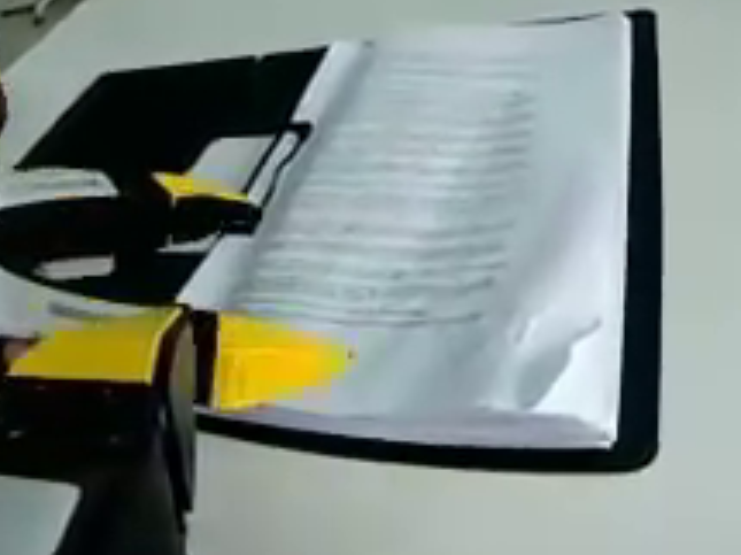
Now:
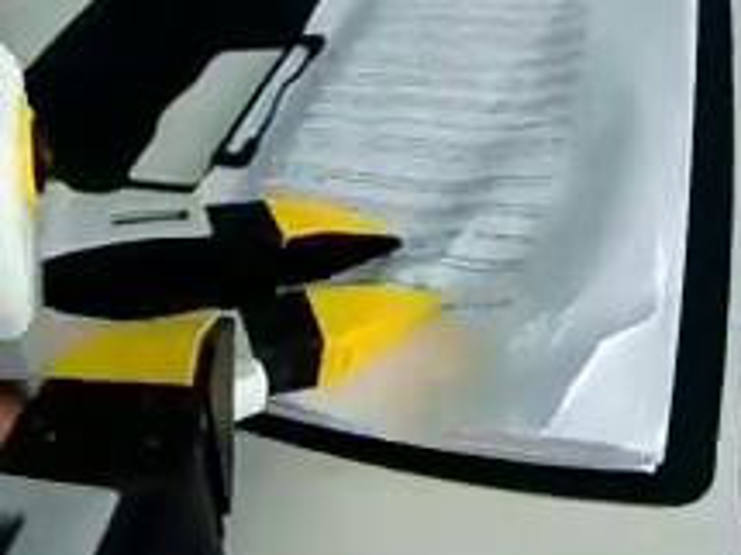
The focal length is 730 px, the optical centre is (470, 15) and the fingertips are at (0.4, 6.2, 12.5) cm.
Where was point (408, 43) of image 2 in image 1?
[382, 123]
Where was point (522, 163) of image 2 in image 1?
[484, 215]
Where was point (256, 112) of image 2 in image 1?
[257, 187]
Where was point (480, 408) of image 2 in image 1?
[456, 403]
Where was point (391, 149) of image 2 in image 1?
[372, 208]
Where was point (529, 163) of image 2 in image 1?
[490, 215]
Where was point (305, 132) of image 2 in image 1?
[299, 200]
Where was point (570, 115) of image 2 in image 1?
[524, 176]
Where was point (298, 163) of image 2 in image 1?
[293, 225]
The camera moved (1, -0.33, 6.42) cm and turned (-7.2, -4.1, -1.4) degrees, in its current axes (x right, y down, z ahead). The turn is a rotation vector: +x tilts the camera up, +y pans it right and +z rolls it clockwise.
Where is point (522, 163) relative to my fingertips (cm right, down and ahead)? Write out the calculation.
Same point in image 1: (484, 215)
Lens distortion: too large to triangulate
Depth by eye ≈ 27.2 cm
Right of the camera = (x − centre x) × depth / focal length = (522 − 470) × 27.2 / 730 = 1.9 cm
Down from the camera = (y − centre y) × depth / focal length = (163 − 15) × 27.2 / 730 = 5.5 cm
Offset = (right, down, depth) − fingertips = (1.9, 5.5, 27.2) − (0.4, 6.2, 12.5) = (1.5, -0.7, 14.7) cm
Would the fingertips close on that exact spot? no
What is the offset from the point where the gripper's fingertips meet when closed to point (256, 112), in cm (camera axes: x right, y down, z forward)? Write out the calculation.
Same point in image 1: (257, 187)
Lens distortion: too large to triangulate
Depth by eye ≈ 34.6 cm
Right of the camera ≈ -10.5 cm
Down from the camera ≈ 4.7 cm
Offset = (right, down, depth) − fingertips = (-10.5, 4.7, 34.6) − (0.4, 6.2, 12.5) = (-10.9, -1.5, 22.1) cm
Would the fingertips close on that exact spot? no
